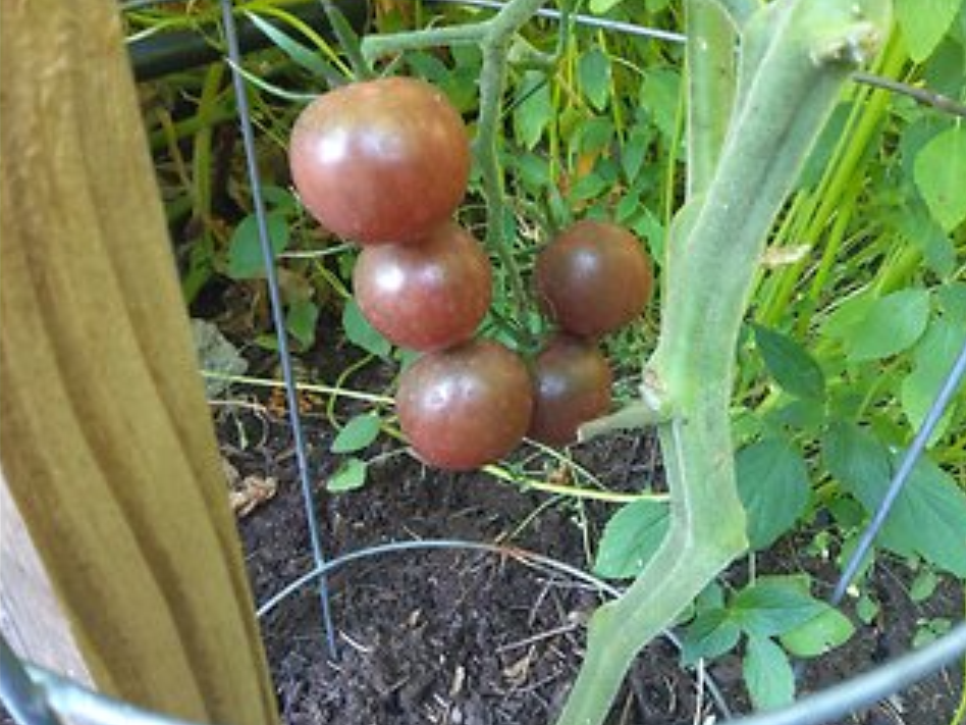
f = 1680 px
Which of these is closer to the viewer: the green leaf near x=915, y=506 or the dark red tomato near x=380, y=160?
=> Should be the dark red tomato.
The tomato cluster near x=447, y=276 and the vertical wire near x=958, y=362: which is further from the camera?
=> The vertical wire, by depth.
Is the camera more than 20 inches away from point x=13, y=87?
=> Nope
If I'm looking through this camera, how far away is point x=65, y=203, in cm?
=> 23.4 centimeters.
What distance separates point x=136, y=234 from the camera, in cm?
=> I'd say 24.3 centimeters.
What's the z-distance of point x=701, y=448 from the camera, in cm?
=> Close to 34.7 centimeters.
